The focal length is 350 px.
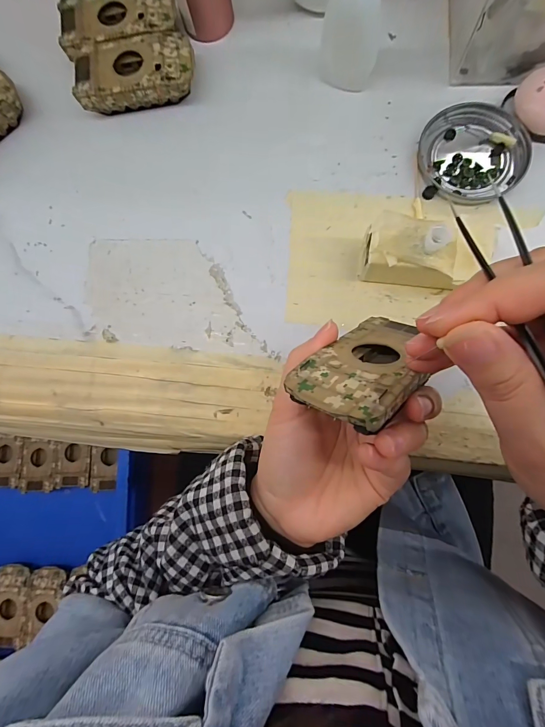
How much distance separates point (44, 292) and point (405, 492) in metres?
0.40

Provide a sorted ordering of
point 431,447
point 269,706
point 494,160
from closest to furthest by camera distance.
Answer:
point 269,706 → point 431,447 → point 494,160

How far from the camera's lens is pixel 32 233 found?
29.6 cm

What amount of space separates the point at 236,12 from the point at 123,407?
1.164ft

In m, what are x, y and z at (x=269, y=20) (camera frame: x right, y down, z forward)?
(-0.002, -0.300, 0.309)

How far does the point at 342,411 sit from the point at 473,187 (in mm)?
234

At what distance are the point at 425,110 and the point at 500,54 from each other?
6.1 centimetres

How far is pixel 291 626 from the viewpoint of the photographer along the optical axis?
0.18 m

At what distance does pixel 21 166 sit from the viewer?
1.018 ft

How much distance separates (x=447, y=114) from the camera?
27.9cm

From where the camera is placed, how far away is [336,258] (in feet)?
0.89

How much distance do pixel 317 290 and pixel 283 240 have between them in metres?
0.05

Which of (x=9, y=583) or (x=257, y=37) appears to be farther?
(x=9, y=583)

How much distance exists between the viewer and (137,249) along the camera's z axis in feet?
0.94

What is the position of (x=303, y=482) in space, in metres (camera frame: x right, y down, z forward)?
(0.017, 0.067, 0.199)

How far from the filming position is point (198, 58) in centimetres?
30.9

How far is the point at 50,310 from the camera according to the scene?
283 millimetres

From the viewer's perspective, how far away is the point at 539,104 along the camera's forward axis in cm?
25.5

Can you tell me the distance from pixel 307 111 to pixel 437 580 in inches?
14.64

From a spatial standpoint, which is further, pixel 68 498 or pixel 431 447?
pixel 68 498

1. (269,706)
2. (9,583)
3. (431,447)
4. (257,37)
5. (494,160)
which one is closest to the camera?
(269,706)

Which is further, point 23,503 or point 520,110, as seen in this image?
point 23,503

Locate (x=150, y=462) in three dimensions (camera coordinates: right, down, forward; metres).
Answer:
(-0.175, 0.142, 0.506)
